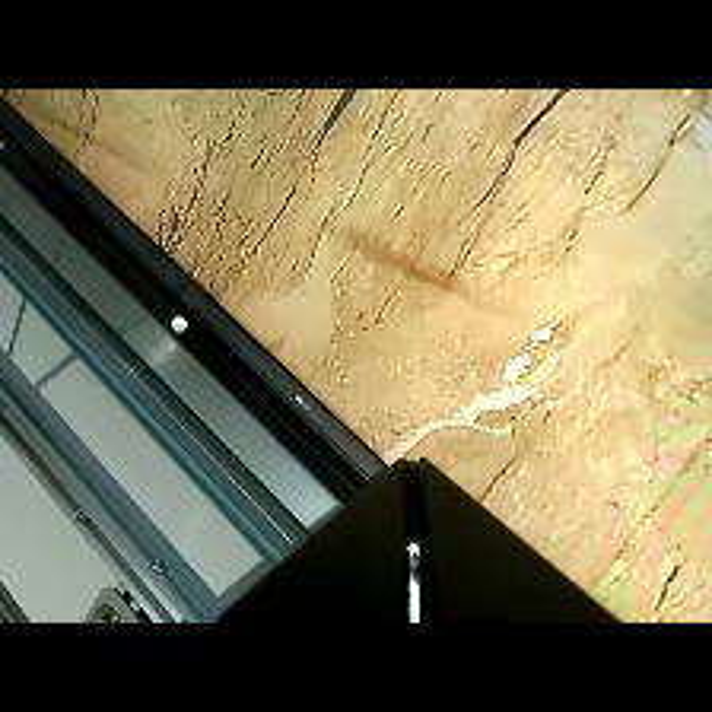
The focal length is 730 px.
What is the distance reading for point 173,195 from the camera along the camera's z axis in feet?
1.149

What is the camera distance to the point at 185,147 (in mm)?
346

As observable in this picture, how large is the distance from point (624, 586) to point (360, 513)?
196 mm

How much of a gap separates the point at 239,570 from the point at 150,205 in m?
0.182

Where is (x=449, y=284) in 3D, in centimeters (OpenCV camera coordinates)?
(5.8, -4.6, 30.0)

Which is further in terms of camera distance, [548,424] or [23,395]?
[23,395]

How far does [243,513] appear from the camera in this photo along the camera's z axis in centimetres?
34.3

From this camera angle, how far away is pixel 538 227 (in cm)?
28.3

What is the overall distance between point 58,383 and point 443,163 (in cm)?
22.7

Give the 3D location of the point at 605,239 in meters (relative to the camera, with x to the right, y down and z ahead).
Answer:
(0.111, -0.058, 0.273)

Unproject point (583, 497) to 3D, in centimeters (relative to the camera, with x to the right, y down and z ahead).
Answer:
(10.8, 4.0, 28.8)

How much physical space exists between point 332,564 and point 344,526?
0.59 inches

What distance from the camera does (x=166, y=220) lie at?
0.353 meters

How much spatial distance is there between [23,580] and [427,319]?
273 millimetres

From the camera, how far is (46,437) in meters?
0.394

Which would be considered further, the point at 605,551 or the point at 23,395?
the point at 23,395

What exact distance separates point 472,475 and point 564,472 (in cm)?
3.7

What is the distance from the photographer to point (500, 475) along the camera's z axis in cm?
30.0

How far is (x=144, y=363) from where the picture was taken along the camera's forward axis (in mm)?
365

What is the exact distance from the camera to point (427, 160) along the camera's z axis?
299mm

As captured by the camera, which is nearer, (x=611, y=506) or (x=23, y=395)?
(x=611, y=506)
